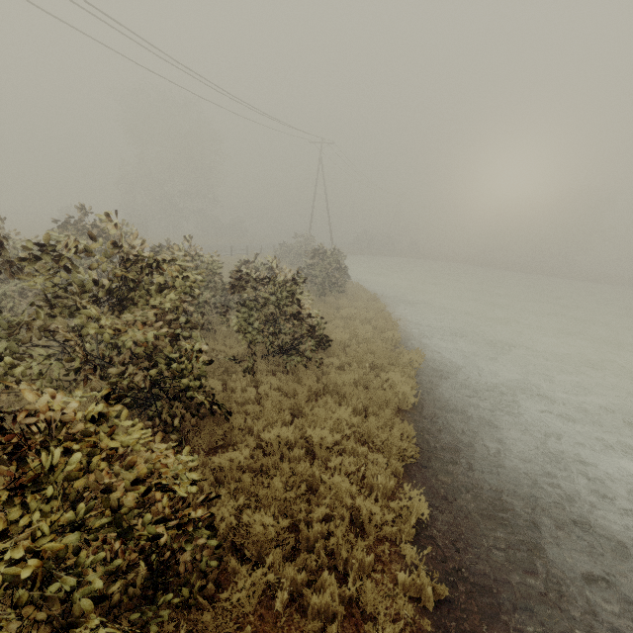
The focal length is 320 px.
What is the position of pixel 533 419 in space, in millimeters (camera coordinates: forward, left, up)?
(8281, -5680, -2704)

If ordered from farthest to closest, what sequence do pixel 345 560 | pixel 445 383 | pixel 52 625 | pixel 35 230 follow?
1. pixel 35 230
2. pixel 445 383
3. pixel 345 560
4. pixel 52 625

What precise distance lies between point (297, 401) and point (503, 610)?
4.51m

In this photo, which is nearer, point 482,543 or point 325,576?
point 325,576

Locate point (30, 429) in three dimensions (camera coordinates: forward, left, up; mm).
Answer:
(2145, 1940, -767)

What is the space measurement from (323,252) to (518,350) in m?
10.3

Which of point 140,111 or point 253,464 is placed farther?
point 140,111

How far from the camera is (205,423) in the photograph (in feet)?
19.4

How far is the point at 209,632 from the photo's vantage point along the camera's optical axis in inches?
123

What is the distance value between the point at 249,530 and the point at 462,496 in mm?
3725

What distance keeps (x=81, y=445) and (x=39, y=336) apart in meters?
2.86

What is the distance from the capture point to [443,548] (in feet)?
14.9

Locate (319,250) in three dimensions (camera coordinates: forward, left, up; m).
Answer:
(17.16, -0.19, 3.57)

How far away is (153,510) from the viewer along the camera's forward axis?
299cm

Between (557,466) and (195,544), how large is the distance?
23.6 ft

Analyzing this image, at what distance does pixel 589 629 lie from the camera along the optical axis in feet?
12.4

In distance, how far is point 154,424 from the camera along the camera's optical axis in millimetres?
4969

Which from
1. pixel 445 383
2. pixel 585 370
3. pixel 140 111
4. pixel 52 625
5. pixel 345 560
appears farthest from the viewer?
pixel 140 111

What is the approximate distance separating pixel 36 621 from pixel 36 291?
10663 mm

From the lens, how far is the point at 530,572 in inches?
171

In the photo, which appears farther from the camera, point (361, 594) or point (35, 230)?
point (35, 230)
